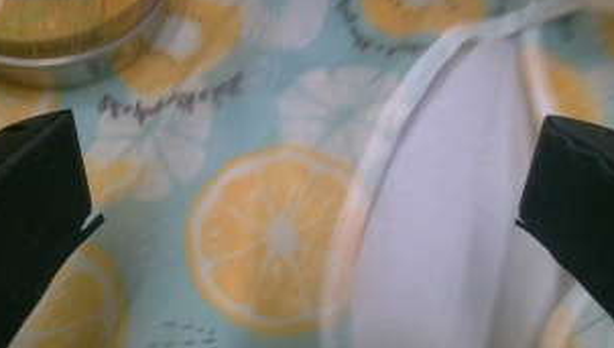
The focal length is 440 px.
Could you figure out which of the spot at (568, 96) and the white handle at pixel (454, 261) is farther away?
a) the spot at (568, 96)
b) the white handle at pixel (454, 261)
a)
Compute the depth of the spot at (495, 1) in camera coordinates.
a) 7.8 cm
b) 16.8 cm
b)
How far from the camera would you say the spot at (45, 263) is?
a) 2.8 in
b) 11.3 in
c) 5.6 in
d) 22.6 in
a)
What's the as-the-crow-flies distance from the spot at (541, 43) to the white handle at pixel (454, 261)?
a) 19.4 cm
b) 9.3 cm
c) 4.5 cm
b)
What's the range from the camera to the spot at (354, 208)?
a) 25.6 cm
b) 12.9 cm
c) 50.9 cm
b)
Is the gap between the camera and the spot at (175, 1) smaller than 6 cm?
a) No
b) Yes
a)
